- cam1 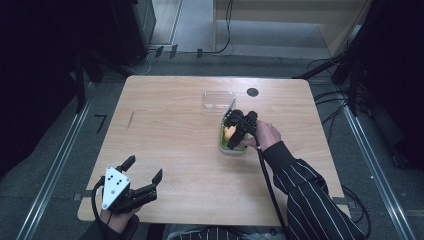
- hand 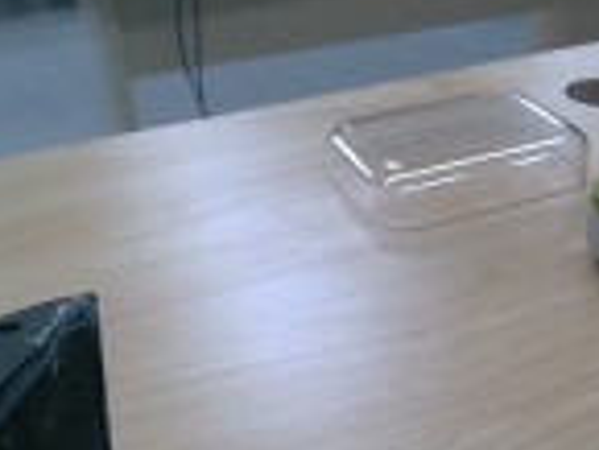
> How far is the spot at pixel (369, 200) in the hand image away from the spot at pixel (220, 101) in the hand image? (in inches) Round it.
They're about 40 inches apart.
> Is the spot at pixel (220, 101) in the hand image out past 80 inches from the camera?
No.
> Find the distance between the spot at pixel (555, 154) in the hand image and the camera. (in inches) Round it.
Around 19 inches.
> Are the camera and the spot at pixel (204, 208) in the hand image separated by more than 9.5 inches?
Yes.
